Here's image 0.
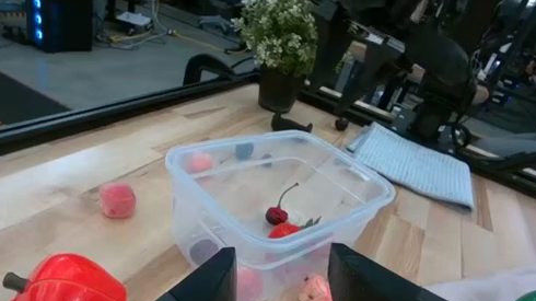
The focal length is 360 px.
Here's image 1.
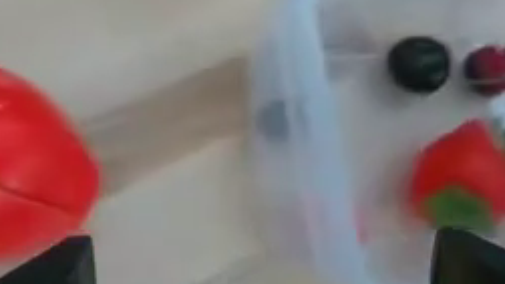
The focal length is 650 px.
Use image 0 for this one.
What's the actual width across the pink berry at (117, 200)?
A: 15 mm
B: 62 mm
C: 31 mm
C
